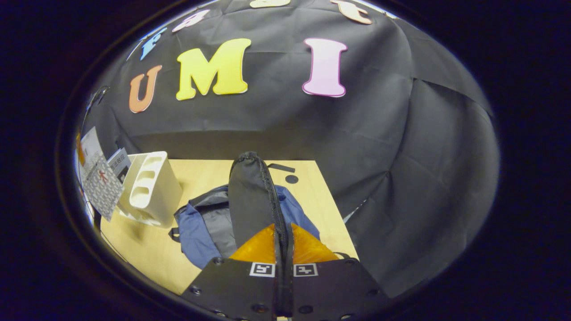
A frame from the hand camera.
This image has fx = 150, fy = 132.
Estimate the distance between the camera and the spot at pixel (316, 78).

43.1 cm

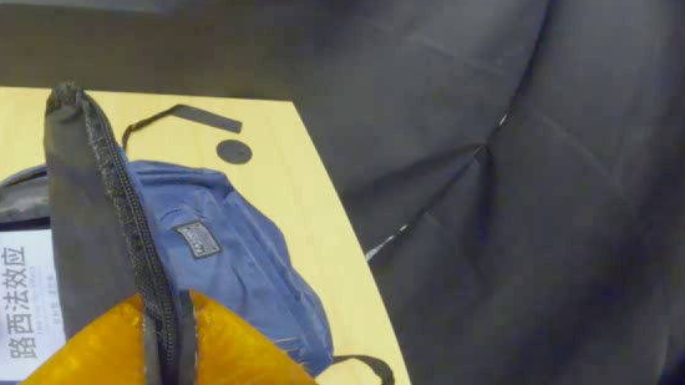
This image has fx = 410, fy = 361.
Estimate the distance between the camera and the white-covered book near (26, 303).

28.8 cm

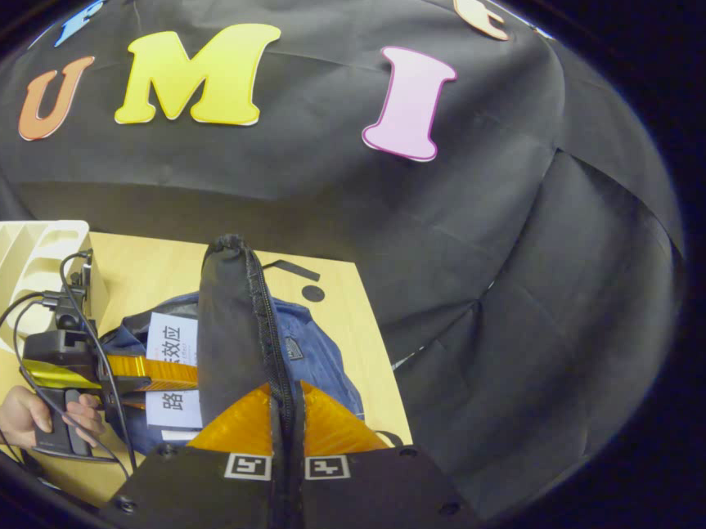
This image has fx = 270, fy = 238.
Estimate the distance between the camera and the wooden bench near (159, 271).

51.6 cm

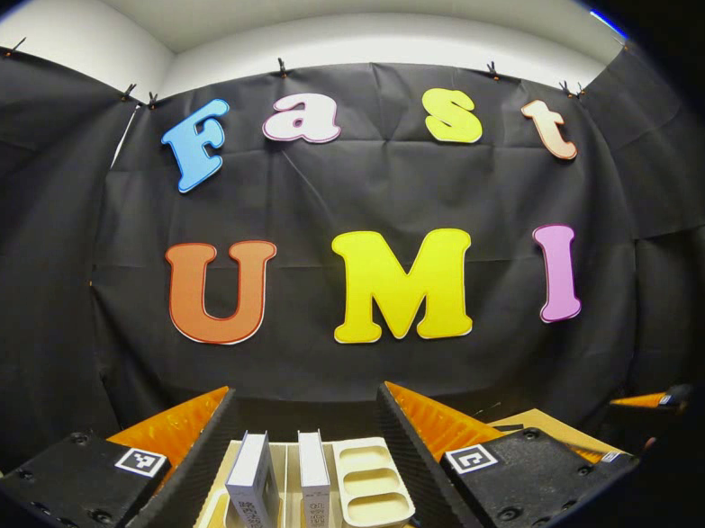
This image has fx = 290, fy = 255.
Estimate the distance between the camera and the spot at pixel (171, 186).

63.8 cm

